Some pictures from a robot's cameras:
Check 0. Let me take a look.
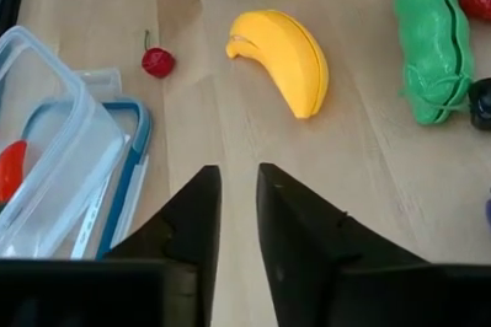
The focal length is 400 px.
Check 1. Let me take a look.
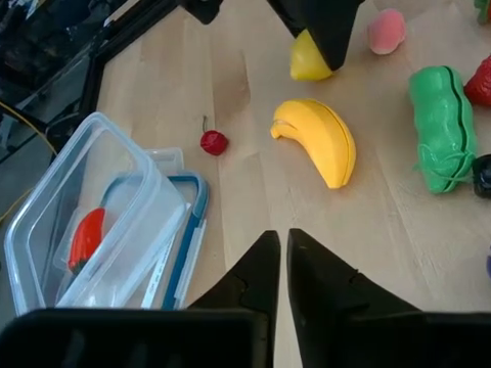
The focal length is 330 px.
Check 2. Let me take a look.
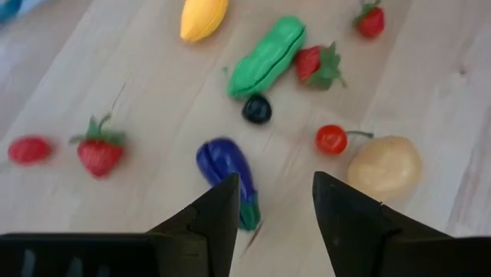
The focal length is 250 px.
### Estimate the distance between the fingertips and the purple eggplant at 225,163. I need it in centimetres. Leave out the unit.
7.6

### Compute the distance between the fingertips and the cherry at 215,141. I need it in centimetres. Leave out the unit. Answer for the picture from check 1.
22.8

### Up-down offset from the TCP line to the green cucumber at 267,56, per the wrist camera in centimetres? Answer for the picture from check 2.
up 5.1

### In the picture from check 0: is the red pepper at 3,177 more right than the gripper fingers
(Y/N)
N

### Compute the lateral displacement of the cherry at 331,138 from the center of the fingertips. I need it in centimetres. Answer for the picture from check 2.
right 5.4

